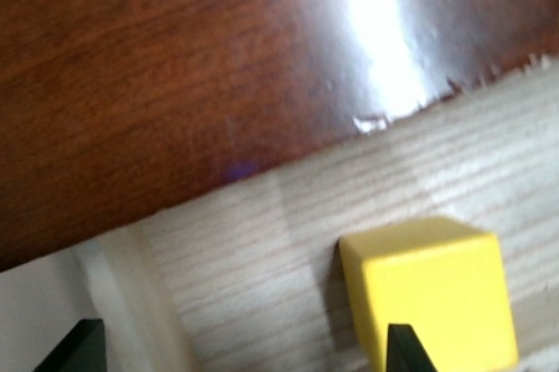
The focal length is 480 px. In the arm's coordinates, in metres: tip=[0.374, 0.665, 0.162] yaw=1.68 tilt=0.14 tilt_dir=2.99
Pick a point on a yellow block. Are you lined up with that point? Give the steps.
Yellow block: at (429, 275)
Spot straight below the gripper: (252, 298)
Error right in the image ≈ 0.063 m
Error up in the image ≈ 0.018 m
Image right, in the arm's axes = (cos(yaw), sin(yaw)) = (cos(1.68), sin(1.68)) = (-0.109, 0.994)
Image up, in the arm's axes = (-sin(yaw), cos(yaw)) = (-0.994, -0.109)
Move = error right × image right + error up × image up = 0.063 × (-0.109, 0.994) + 0.018 × (-0.994, -0.109) = (-0.025, 0.061) m
Target = tip + move = (0.374, 0.665) + (-0.025, 0.061) = (0.349, 0.726) m
Distance to move = √((-0.025)² + 0.061²) = 0.066 m
Lined up (within 0.02 m)? 0.066 ≥ 0.02, so no
